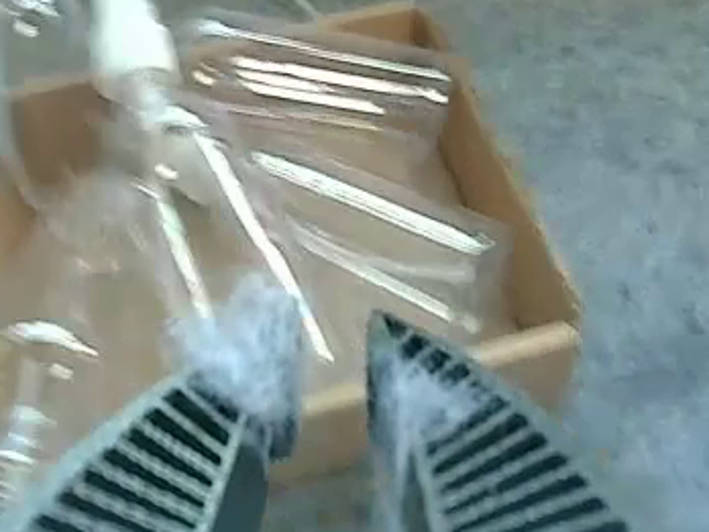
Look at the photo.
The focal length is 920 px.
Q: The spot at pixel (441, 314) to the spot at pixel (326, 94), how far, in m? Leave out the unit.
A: 0.098
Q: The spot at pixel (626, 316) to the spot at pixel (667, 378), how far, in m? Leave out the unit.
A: 0.022
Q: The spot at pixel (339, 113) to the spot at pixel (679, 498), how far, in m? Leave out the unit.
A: 0.170
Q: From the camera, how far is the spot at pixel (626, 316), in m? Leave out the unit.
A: 0.281
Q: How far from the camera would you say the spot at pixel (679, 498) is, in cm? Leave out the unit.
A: 24.8
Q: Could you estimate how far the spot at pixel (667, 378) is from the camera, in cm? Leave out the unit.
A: 26.8
